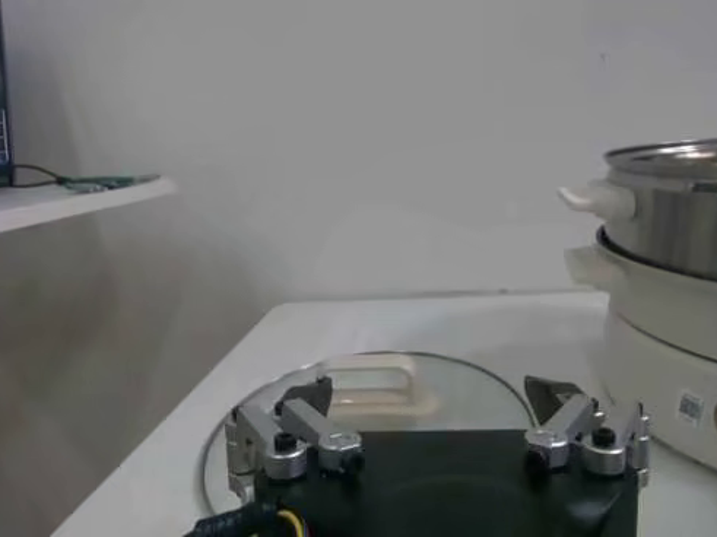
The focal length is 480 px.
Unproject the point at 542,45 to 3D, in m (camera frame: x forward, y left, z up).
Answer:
(0.611, -0.243, 0.293)

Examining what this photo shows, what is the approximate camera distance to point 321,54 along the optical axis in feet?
2.206

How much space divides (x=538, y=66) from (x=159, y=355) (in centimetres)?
75.8

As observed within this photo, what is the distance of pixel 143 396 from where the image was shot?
2.939 feet

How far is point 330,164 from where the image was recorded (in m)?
0.713

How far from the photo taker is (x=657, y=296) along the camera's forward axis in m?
0.323

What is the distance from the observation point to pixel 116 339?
872mm

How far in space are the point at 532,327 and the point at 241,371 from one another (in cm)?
35.9

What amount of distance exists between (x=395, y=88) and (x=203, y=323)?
48.9 cm

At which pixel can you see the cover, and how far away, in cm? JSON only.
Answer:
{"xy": [371, 387], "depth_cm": 40.7}

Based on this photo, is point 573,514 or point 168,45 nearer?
point 573,514

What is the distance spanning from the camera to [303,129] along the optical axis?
0.707 metres

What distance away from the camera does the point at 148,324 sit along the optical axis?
0.851m

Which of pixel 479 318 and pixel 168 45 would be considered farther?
pixel 168 45

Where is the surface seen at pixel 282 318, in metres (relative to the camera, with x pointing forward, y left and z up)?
(0.717, 0.109, -0.074)

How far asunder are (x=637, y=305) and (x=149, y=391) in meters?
0.821

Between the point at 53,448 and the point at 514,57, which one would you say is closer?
the point at 514,57

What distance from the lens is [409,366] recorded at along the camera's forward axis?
39.5cm
